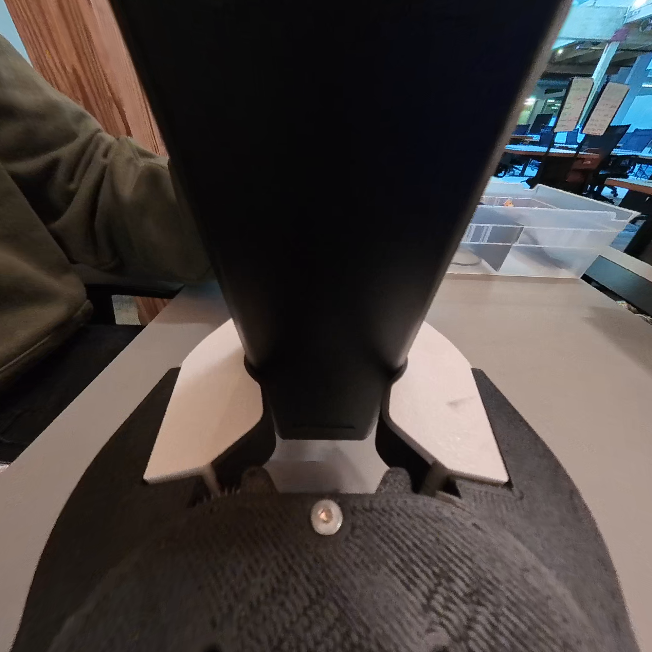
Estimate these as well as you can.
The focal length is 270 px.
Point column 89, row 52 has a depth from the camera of 572 mm.
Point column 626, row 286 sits 416 mm from the camera.
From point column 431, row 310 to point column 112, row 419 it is 326 mm.
